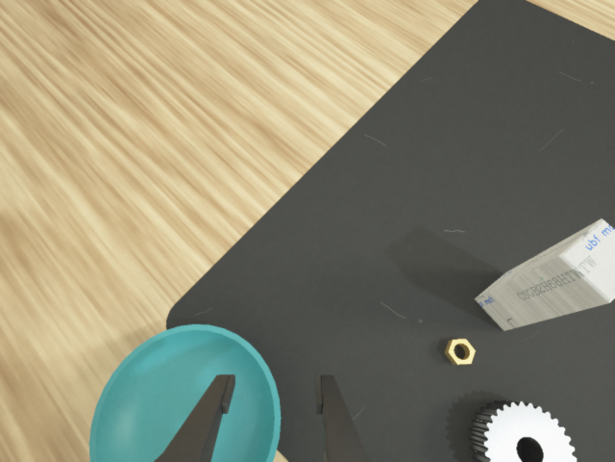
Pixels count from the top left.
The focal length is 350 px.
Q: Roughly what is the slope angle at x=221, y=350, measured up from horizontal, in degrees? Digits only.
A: 44
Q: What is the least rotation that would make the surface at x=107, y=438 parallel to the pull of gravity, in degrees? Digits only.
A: 34
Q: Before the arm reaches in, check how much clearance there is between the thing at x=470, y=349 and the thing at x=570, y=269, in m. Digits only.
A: 0.023
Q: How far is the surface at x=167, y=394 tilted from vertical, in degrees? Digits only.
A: 89
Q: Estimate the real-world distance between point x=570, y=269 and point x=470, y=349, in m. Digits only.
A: 0.077
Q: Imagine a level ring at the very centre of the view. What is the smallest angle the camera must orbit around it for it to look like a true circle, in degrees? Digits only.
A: 23
